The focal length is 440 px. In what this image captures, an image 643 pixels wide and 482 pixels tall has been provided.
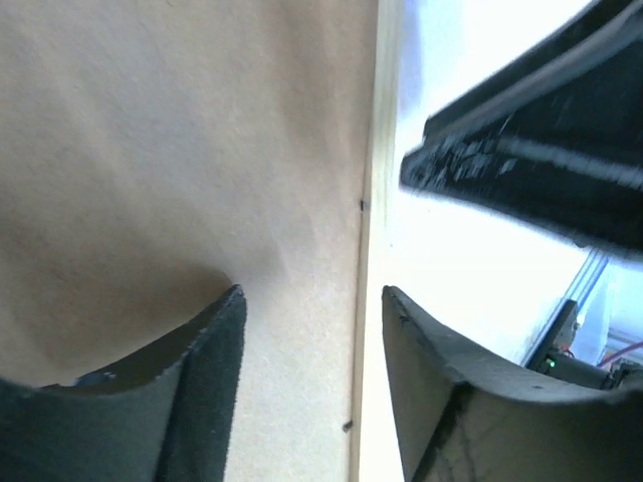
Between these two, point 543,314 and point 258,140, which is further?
point 543,314

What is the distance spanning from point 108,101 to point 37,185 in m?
0.027

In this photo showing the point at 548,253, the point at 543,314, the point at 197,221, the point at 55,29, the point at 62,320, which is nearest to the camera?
the point at 55,29

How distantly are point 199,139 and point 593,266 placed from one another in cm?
60.3

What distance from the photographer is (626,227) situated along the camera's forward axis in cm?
12.2

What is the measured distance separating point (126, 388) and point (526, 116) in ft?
0.407

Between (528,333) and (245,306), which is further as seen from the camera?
(528,333)

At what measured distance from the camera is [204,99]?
0.128 metres

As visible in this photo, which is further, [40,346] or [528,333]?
[528,333]

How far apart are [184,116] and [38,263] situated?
0.055 meters

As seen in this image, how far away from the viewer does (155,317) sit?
0.136 meters

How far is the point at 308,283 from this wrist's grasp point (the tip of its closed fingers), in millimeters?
35

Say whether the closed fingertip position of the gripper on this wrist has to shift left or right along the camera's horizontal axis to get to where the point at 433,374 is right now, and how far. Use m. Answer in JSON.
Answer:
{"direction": "right", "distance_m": 0.026}

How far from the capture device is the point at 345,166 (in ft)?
0.595

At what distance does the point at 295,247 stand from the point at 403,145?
76mm

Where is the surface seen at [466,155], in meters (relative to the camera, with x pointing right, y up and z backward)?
(0.047, 0.028, -0.140)

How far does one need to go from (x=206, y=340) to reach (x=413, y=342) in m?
0.049

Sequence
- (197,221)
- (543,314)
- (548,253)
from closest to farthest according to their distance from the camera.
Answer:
1. (197,221)
2. (548,253)
3. (543,314)

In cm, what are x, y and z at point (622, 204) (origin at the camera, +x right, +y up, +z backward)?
(8.5, 1.0, -12.2)

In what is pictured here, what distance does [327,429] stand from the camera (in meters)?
0.223

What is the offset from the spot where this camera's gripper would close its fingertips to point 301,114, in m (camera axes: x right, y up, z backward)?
(-0.004, 0.065, -0.008)

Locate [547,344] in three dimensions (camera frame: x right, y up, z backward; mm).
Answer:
(251, -116, -485)

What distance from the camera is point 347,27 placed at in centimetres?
16.0

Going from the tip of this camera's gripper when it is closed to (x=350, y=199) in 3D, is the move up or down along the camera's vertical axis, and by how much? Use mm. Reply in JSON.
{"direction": "up", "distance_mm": 37}

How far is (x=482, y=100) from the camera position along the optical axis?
0.175m

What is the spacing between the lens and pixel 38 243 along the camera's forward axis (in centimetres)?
10.7

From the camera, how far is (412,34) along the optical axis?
0.618 ft
